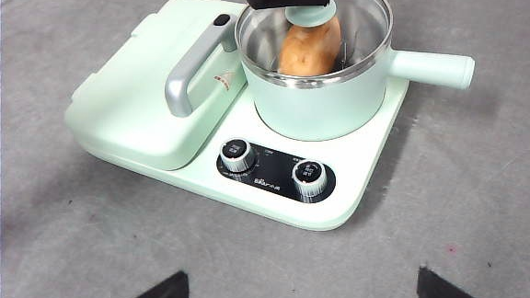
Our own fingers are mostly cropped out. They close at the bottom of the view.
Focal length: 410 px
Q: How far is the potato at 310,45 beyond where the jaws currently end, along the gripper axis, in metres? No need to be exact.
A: That'd be 0.34 m.
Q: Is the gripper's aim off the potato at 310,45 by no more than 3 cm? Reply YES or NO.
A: NO.
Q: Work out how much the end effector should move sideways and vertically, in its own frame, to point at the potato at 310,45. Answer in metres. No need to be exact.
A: Go 0.01 m to the right and 0.05 m up.
